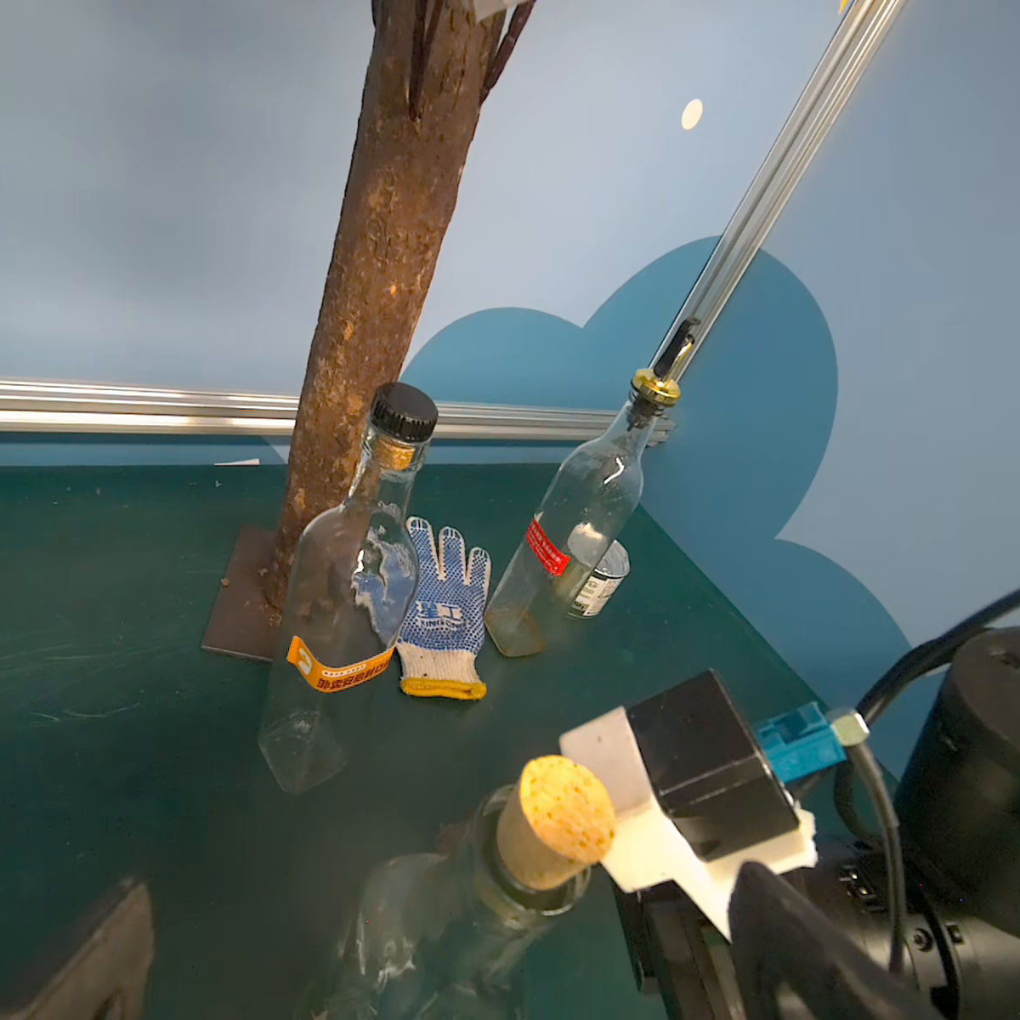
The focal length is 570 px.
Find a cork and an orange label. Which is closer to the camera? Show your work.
Cork: at (557, 823), depth: about 13.7 cm
Orange label: at (325, 677), depth: about 30.7 cm
Comparison: 13.7 < 30.7
Closer to the camera: cork
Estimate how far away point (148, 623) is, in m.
0.43
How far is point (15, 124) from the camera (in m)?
0.38
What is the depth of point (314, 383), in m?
0.35
